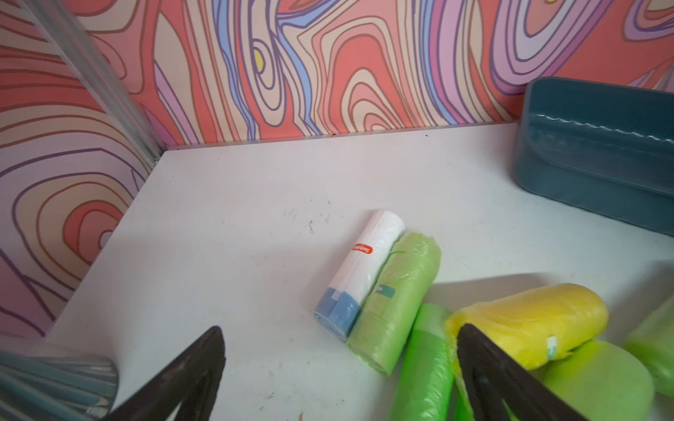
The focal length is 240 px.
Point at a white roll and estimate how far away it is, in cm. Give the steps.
Position in the image: (364, 263)
Edge pixels: (342, 263), (374, 280)
Size in pixels = √((374 − 342)² + (280 − 263)²) = 36 px
Real size ≈ 3.9 cm
Depth = focal length × real size / size in pixels = 240 × 3.9 / 36 = 26.0 cm
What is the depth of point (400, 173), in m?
0.402
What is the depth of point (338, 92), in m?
0.458
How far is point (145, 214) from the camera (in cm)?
37.9
